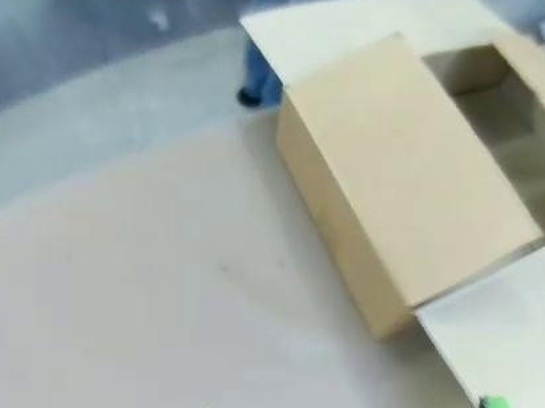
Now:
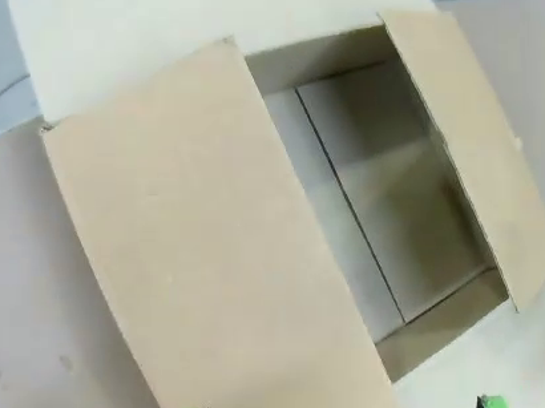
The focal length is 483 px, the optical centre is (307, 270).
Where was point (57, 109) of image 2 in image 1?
[292, 77]
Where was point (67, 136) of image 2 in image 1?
[302, 86]
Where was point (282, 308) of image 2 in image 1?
[451, 169]
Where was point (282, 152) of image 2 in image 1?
[439, 86]
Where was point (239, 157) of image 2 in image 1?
[415, 90]
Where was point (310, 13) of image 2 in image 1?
[440, 37]
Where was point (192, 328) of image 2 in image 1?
[394, 185]
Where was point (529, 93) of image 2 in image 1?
out of view
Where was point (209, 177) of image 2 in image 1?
[398, 101]
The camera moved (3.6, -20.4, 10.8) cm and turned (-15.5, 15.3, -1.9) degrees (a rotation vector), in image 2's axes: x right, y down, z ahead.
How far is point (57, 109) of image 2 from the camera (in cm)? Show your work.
In image 1: (292, 77)
Lens distortion: too large to triangulate
Depth by eye ≈ 25.5 cm
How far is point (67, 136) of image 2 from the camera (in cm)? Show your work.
In image 1: (302, 86)
Lens distortion: too large to triangulate
Depth by eye ≈ 24.6 cm
